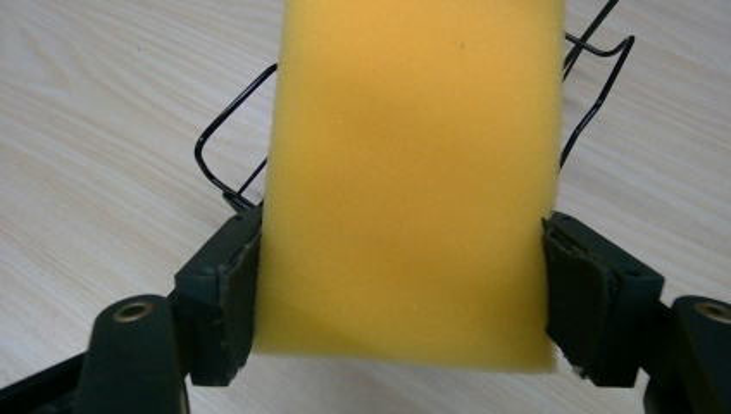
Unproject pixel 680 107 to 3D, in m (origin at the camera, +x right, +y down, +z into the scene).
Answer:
(0.213, -0.067, 0.252)

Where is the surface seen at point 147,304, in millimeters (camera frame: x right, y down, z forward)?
(-38, 17, 65)

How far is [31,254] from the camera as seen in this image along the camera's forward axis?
0.208 metres

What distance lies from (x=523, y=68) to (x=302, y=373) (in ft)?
0.549

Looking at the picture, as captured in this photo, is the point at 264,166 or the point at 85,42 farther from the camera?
the point at 85,42

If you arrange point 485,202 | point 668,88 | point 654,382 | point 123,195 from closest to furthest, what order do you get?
1. point 654,382
2. point 485,202
3. point 123,195
4. point 668,88

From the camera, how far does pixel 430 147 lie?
0.288 feet

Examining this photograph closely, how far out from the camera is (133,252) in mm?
209

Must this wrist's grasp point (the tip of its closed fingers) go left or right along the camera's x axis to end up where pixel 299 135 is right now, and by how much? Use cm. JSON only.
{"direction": "left", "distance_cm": 2.4}

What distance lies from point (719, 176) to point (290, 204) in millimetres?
280

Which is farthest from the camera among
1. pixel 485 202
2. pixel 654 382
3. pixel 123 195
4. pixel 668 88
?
pixel 668 88

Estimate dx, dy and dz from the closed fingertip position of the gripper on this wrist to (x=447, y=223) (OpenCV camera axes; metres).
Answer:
(0.010, -0.003, -0.026)

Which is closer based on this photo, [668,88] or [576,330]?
[576,330]

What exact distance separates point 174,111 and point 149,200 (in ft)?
0.209

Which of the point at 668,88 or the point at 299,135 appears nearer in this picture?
the point at 299,135

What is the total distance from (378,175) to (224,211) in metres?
0.157

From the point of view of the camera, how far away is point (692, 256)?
21.3 centimetres

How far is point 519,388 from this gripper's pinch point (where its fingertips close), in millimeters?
132

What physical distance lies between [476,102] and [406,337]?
2.25 inches

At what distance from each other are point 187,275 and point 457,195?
5.9 centimetres

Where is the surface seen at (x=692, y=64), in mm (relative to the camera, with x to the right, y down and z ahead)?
(233, -101, 265)

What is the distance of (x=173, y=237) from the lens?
21.2cm

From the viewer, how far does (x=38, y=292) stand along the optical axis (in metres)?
0.200

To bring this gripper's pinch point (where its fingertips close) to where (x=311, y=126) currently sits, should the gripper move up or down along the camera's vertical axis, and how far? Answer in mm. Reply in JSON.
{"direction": "up", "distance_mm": 25}

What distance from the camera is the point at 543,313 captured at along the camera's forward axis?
86mm

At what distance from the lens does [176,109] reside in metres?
0.245

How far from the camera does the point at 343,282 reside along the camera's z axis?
8.6 centimetres
